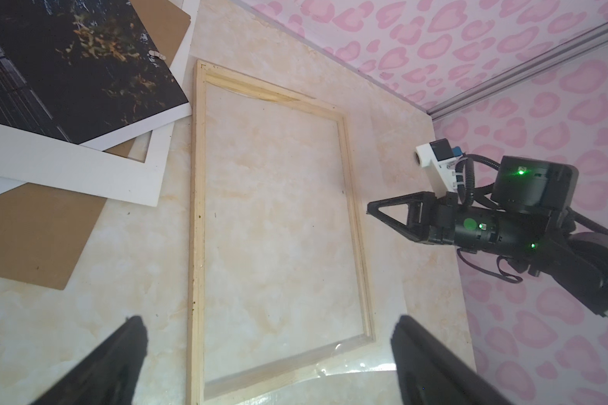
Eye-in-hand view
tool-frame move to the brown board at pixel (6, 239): Left 25 centimeters, down 7 centimeters and forward 14 centimeters
